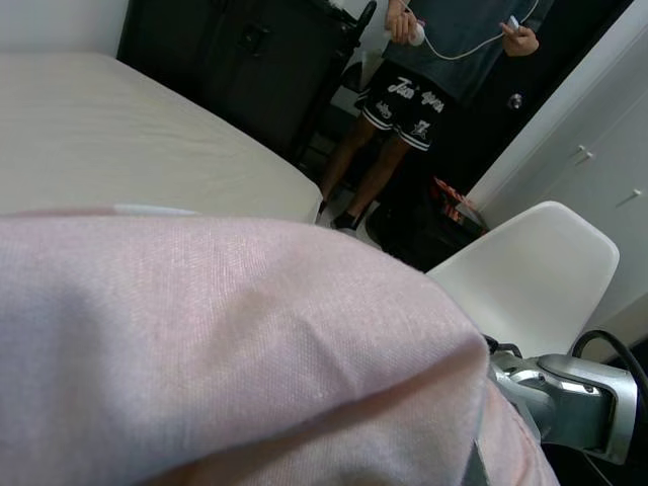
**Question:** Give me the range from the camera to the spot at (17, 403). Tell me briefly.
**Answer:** Roughly 0.078 metres.

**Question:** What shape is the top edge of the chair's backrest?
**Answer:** The top edge of the backrest is curved with rounded corners.

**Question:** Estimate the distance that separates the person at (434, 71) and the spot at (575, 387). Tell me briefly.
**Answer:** I'd say 1.310 metres.

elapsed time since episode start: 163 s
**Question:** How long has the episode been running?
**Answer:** The episode has been running for 163 s.

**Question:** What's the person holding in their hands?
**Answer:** A white cable with white ends

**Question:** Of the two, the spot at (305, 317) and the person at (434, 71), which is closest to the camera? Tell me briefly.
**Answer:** The spot at (305, 317), I think.

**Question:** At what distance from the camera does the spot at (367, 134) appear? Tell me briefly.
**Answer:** It's about 1.550 metres away.

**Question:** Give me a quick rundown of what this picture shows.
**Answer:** A tilted view of a room with pink fabric up close, a pale flat surface behind it, a white chair and a silver-grey device on the right, and a person in black shorts holding a white cable at the back.

